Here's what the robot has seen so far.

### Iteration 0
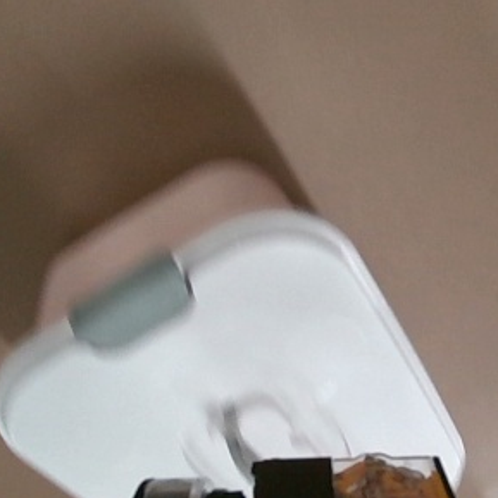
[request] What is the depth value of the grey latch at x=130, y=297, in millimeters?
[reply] 352 mm

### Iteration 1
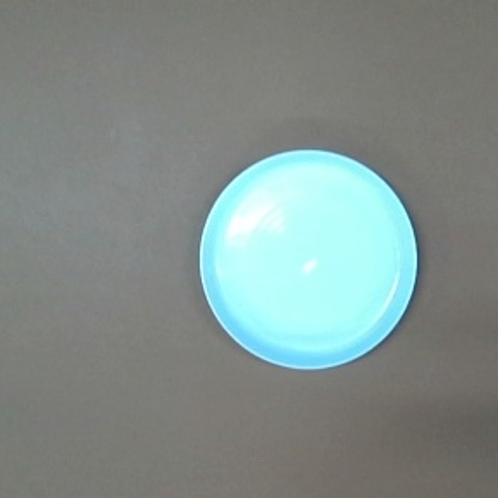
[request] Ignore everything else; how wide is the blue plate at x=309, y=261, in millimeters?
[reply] 186 mm
